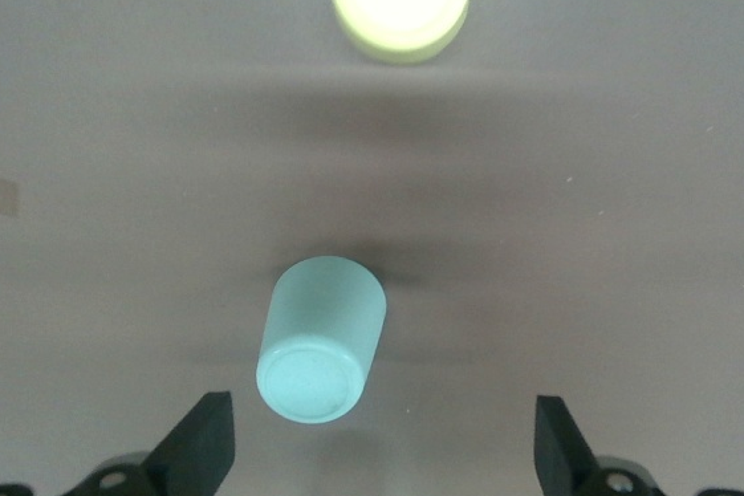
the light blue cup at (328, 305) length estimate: 100 mm
